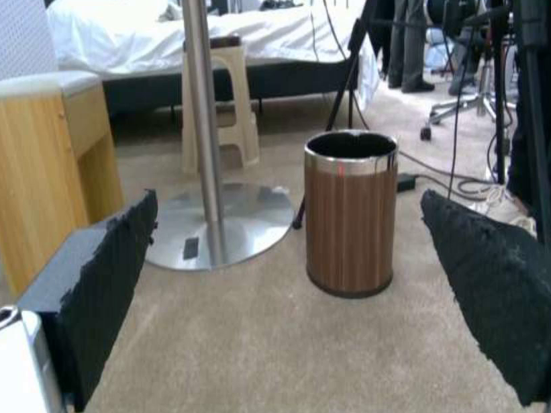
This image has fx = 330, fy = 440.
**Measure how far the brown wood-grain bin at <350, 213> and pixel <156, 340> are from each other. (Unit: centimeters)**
46.6cm

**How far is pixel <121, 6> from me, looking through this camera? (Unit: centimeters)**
198.6cm

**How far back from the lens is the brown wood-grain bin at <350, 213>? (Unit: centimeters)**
70.1cm

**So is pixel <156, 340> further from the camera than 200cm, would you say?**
no

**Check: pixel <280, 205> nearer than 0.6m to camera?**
no

